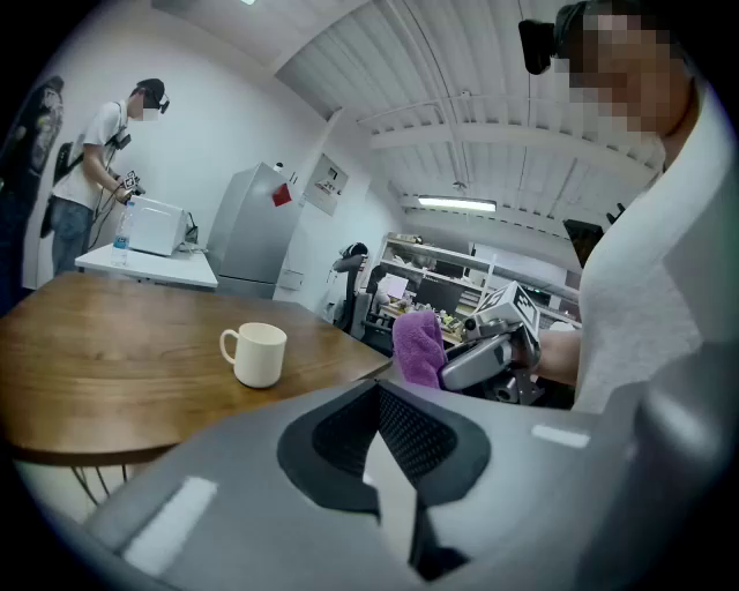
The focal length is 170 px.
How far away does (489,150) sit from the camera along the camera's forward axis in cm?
156.5

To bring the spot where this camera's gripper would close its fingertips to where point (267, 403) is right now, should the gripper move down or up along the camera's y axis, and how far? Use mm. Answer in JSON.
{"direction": "down", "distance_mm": 128}

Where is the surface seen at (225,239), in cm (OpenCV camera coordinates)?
(-105.0, -40.7, 101.0)

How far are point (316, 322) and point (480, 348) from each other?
677mm

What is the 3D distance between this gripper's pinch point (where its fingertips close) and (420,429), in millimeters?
45

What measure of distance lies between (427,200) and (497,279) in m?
1.996

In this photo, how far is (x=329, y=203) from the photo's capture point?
2041mm

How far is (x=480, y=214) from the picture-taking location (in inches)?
118.78

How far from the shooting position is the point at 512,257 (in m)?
2.875

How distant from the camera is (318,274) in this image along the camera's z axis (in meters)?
2.306

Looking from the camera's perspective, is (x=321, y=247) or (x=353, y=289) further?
(x=321, y=247)

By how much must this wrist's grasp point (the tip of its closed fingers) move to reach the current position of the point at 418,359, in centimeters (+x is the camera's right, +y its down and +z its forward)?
(3.3, 0.3, 3.5)

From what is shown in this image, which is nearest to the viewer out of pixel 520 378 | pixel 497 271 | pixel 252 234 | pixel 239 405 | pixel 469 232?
pixel 520 378

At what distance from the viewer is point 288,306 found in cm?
79.7

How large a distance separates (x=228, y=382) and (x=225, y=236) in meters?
1.272

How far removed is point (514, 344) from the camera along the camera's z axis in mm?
168

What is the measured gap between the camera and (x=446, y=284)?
8.236 feet

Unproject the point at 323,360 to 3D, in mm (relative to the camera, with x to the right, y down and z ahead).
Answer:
(-130, 179, 453)

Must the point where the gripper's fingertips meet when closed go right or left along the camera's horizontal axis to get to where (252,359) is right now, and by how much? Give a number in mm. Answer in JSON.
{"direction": "left", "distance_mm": 205}

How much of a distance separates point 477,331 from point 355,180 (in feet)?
8.710

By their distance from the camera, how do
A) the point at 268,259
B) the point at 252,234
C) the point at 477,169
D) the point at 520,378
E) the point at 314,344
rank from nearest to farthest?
1. the point at 520,378
2. the point at 314,344
3. the point at 252,234
4. the point at 268,259
5. the point at 477,169

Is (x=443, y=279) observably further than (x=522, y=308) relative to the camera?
Yes

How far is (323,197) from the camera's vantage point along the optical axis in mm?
1945

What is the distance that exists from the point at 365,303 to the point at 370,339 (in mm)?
347

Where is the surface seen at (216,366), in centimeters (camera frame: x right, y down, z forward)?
(-29.6, 13.6, 25.4)

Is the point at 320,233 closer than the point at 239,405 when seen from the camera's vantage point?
No

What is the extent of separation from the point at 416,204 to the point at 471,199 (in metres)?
1.584
